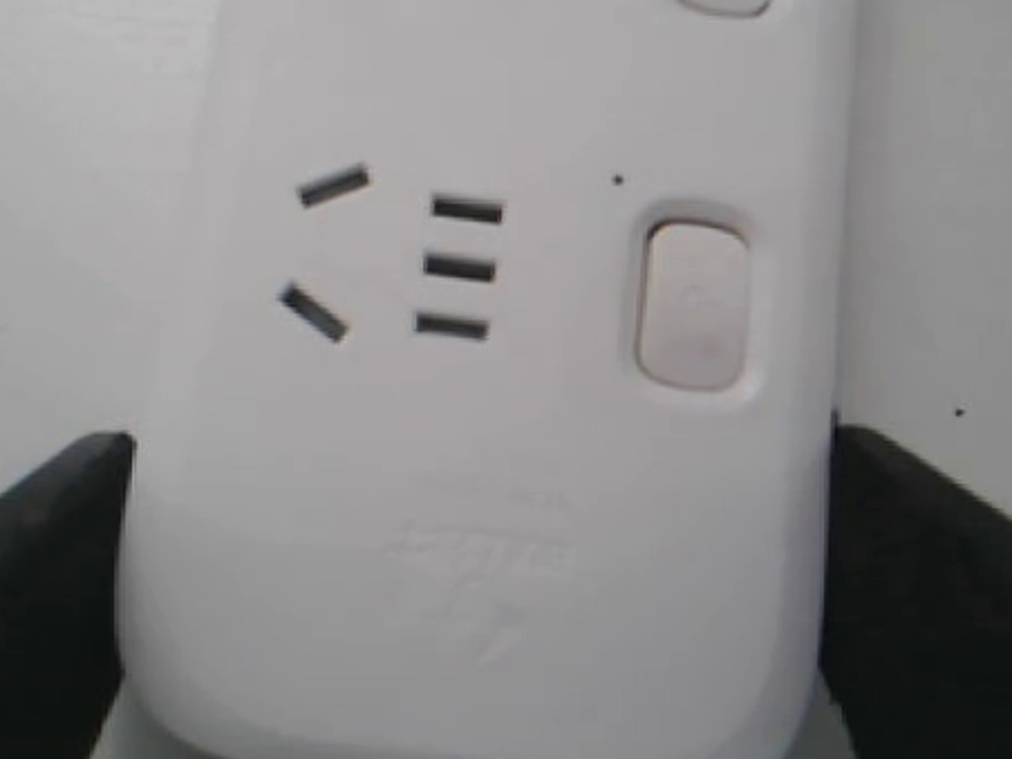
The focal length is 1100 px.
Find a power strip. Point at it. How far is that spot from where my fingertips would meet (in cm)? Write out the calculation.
Where the fingertips would meet: at (483, 555), depth ≈ 12.0 cm
Power strip: at (475, 529), depth ≈ 10.4 cm
Forward = object depth - fingertip depth = 10.4 - 12.0 = -1.6 cm
Right of the fingertips ≈ -0.1 cm
Down from the fingertips ≈ -0.7 cm
Distance = sqrt(forward^2 + right^2 + down^2) = sqrt((-1.6)^2 + (-0.1)^2 + (-0.7)^2) = 1.7 cm
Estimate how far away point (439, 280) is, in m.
0.109
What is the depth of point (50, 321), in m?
0.137
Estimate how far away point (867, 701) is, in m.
0.109
